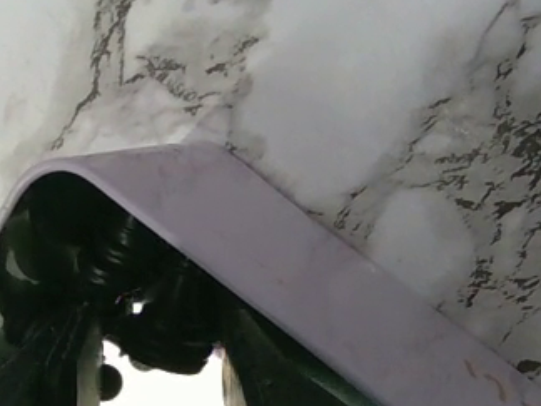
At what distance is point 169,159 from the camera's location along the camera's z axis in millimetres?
126

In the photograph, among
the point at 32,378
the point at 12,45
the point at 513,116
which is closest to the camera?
the point at 32,378

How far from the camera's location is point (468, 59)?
135 millimetres

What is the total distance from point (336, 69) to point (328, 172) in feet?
0.07

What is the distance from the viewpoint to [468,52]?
0.13m

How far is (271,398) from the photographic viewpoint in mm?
94

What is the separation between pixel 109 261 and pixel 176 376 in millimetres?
34

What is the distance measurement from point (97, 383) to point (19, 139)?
0.06m

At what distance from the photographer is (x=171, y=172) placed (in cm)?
12.0

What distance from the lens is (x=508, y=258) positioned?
13.7cm

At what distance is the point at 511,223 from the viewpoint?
136mm

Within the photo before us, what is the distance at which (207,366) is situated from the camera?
0.16 m

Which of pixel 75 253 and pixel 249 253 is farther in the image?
pixel 75 253

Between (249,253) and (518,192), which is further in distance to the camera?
(518,192)

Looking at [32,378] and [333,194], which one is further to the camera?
[333,194]

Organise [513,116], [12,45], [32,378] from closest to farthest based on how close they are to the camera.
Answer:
[32,378], [513,116], [12,45]

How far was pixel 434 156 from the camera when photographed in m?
0.14

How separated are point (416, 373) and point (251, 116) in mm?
64

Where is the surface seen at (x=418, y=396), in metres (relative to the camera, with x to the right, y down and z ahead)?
(0.020, 0.027, 0.102)

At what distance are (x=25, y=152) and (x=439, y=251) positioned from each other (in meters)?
0.10

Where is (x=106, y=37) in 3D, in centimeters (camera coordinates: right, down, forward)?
(-3.6, -3.6, 15.7)

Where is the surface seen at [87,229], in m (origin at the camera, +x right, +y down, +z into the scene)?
(-0.037, 0.005, 0.144)
